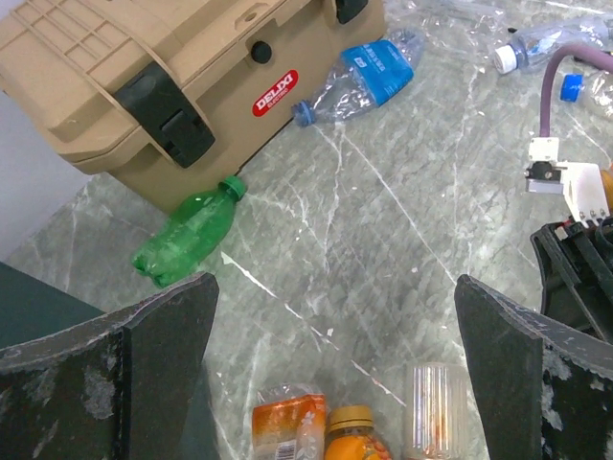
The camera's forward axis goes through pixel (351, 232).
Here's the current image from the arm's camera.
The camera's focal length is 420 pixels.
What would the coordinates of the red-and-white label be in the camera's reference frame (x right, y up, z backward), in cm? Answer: (-8.3, 18.9, -52.3)
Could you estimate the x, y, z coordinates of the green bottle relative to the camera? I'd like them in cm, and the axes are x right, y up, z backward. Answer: (-20.4, -2.8, -45.8)
